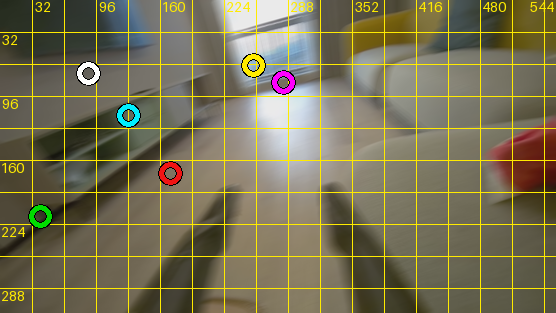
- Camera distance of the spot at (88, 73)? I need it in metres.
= 1.50
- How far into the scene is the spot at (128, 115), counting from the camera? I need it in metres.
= 1.43
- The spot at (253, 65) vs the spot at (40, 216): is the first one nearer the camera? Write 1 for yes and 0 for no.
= 0
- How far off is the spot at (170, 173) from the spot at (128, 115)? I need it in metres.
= 0.47
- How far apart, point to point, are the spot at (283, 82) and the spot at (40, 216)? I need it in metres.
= 3.19
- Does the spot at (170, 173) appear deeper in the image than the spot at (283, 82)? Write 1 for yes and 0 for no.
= 0
